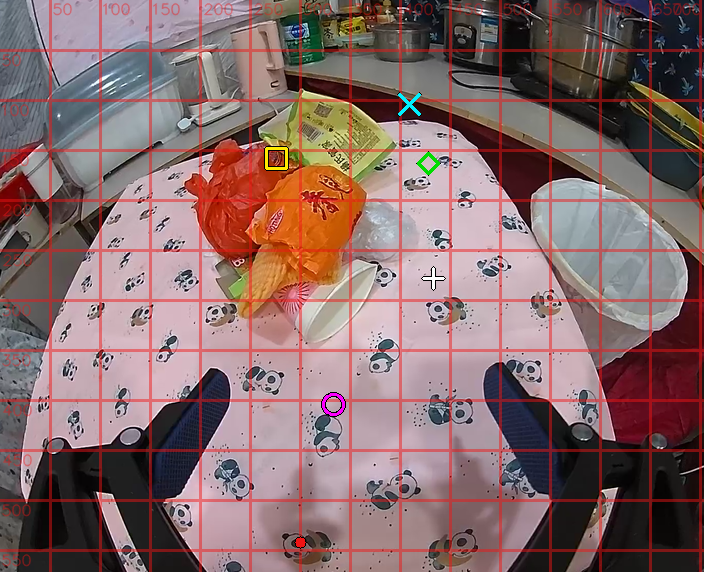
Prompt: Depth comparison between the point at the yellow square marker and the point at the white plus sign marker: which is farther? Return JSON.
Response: {"value": "point at the yellow square marker"}

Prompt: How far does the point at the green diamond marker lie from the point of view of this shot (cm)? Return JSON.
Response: {"value_cm": 42.4}

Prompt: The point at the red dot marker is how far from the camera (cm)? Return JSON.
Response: {"value_cm": 16.8}

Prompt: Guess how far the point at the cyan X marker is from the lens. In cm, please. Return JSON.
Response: {"value_cm": 59.9}

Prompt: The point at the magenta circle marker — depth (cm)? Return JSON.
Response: {"value_cm": 23.6}

